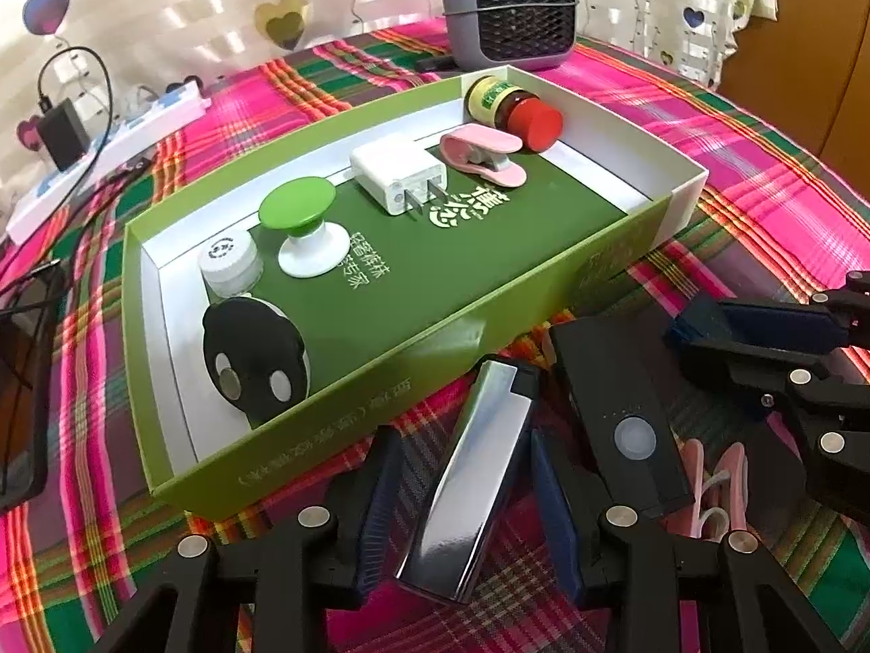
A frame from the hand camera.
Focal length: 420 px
Q1. If the left and right halves of the photo were swapped, would the pink clip end up in the left half?
A1. Yes

Q2. Sliding the white charger plug straight sideways in the image until it meets the pink clip, which direction would it travel: left or right?
A2. Right

